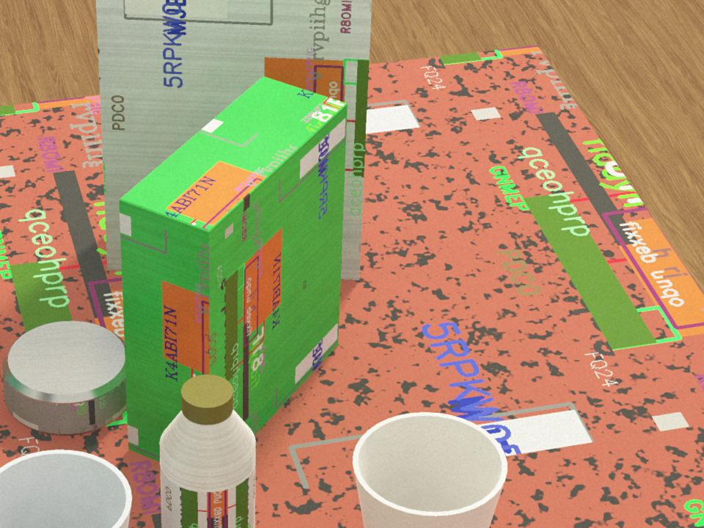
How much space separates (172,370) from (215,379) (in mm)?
88

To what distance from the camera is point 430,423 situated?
129.0 cm

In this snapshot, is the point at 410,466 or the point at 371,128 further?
the point at 371,128

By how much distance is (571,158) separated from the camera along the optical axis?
1.67m

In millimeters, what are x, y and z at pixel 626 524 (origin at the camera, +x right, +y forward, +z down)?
(173, 1337, 164)

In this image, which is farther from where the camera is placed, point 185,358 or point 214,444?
point 185,358

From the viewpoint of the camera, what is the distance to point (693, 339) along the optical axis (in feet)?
4.89

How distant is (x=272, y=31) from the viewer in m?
1.41

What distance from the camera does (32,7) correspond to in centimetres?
358.5

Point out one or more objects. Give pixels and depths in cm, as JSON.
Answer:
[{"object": "bottle", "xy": [207, 460], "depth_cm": 122.5}, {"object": "box", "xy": [235, 259], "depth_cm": 128.1}]

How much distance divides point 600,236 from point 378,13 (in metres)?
2.06

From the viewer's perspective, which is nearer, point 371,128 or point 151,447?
point 151,447

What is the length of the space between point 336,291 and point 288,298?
74 millimetres

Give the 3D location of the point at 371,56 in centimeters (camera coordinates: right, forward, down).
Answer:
(3.2, 349.5, -34.2)

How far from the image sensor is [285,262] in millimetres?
1349

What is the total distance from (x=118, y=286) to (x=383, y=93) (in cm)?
33.3

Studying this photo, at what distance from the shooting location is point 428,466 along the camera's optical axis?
1.30 m

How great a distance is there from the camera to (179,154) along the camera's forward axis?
1.30 m
